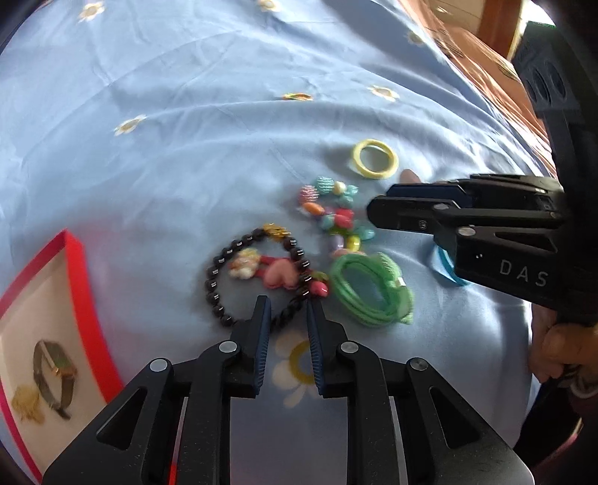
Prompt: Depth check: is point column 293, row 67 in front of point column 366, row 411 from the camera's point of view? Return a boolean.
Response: false

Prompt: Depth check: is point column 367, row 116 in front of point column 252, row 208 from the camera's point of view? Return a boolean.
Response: false

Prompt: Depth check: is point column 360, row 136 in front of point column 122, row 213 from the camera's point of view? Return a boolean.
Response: false

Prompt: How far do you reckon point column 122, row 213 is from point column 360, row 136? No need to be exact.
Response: I'd say 213 mm.

